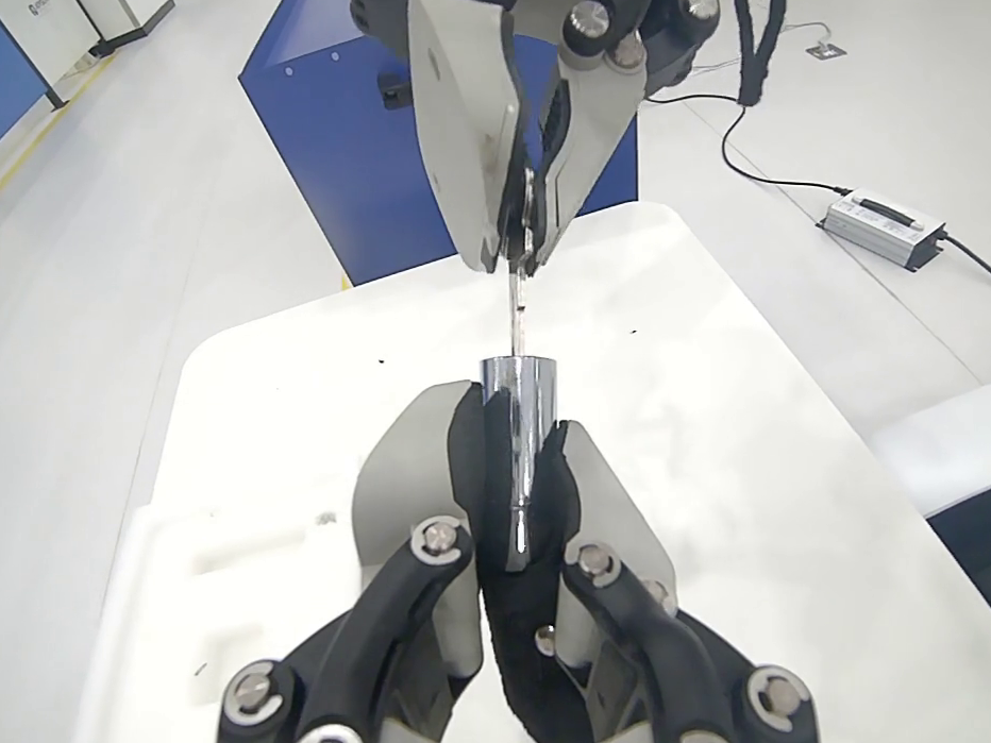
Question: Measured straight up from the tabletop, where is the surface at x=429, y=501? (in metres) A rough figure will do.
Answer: 0.27 metres

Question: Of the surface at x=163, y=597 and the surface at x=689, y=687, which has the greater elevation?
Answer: the surface at x=689, y=687

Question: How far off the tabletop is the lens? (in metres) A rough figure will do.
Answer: 0.35 metres

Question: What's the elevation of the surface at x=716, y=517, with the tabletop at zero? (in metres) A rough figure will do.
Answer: 0.00 metres

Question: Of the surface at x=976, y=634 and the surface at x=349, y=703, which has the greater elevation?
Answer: the surface at x=349, y=703

